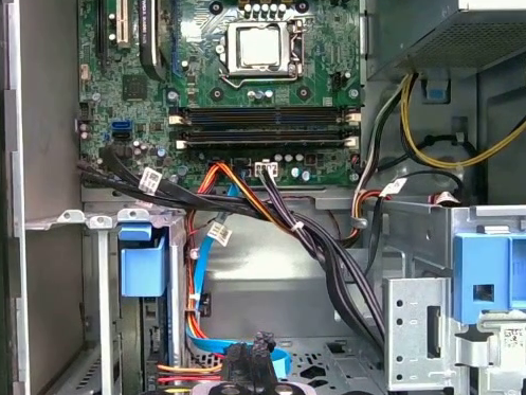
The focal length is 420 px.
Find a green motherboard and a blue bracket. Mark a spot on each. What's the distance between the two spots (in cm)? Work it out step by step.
Green motherboard: at (219, 42), depth ~ 36.5 cm
Blue bracket: at (504, 271), depth ~ 21.3 cm
Difference in the image plane ~ 22.7 cm
Depth difference = 36.5 - 21.3 = 15.2 cm
Total distance = sqrt(difference in the image plane**2 + depth difference**2) = sqrt(22.7**2 + 15.2**2) = 27.3 cm
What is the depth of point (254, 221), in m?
0.387
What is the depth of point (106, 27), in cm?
36.1
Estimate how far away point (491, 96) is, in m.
0.357
